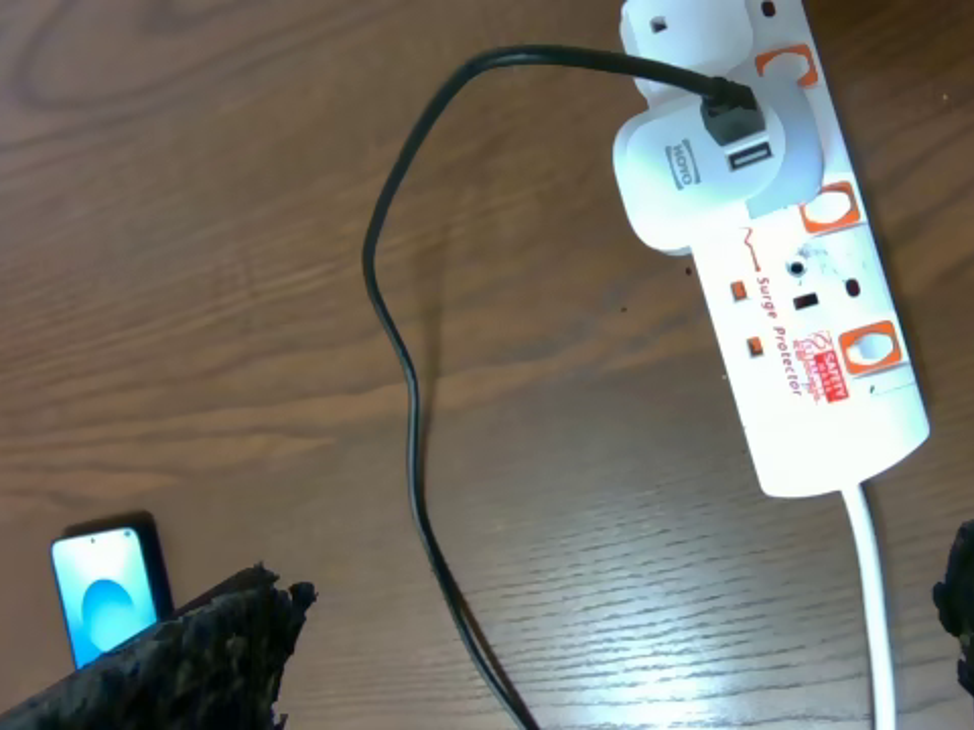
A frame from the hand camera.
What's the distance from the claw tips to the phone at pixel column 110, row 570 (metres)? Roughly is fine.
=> About 0.40 m from the phone at pixel column 110, row 570.
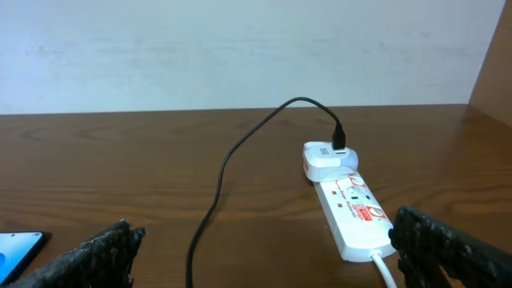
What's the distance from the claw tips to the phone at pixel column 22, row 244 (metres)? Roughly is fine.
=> About 0.33 m from the phone at pixel column 22, row 244.
